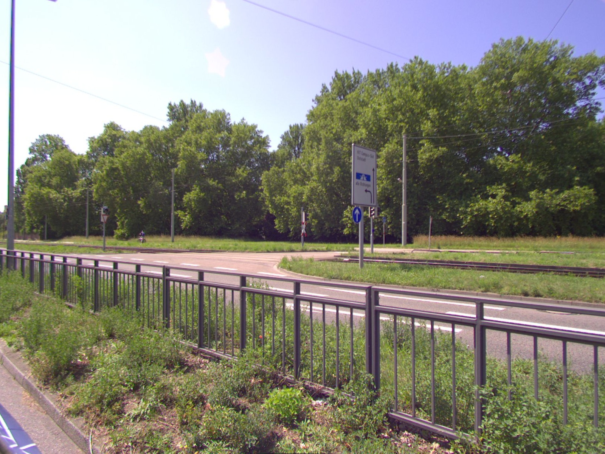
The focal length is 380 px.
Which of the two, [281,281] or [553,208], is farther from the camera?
[553,208]

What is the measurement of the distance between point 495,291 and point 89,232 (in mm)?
85629

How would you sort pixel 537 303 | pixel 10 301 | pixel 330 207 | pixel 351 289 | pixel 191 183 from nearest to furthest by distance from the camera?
1. pixel 10 301
2. pixel 537 303
3. pixel 351 289
4. pixel 330 207
5. pixel 191 183

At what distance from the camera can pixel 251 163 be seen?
226 feet

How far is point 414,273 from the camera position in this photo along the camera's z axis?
1213cm

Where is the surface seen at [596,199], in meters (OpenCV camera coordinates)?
(27.51, -2.49, 35.84)

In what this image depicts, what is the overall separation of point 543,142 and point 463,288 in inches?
1454

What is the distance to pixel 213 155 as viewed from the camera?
66512 millimetres

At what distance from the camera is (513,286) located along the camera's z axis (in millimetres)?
9640

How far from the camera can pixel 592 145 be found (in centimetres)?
3955

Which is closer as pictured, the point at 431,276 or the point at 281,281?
the point at 431,276

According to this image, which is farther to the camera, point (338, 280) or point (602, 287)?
point (338, 280)

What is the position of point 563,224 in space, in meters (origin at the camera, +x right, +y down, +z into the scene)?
(25.87, -0.28, 37.87)

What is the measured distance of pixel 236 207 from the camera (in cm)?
6334

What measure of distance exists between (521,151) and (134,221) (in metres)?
58.8

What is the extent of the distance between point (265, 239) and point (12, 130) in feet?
188

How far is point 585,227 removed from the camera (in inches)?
1497

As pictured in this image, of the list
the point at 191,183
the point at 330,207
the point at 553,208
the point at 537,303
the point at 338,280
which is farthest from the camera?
the point at 191,183

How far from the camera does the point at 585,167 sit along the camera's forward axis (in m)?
39.9

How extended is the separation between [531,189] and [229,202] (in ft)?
143

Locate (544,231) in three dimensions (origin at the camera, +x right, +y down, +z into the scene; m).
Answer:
(26.79, 0.50, 42.32)

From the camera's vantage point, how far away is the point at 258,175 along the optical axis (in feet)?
216

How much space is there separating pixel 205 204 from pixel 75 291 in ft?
182
